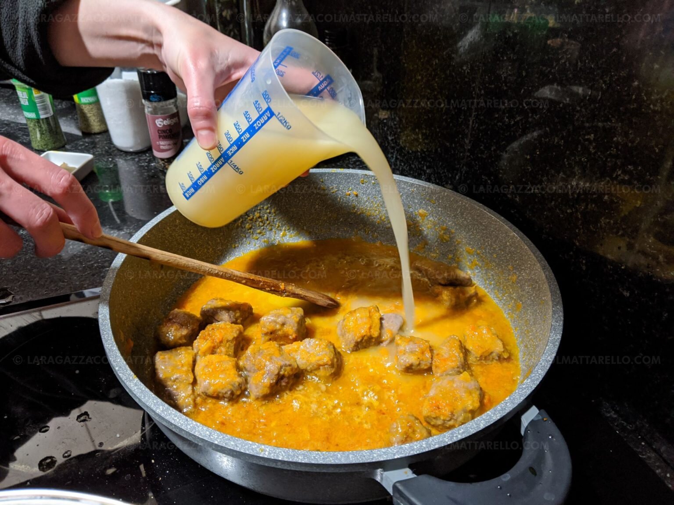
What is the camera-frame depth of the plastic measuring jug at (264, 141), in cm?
39.3
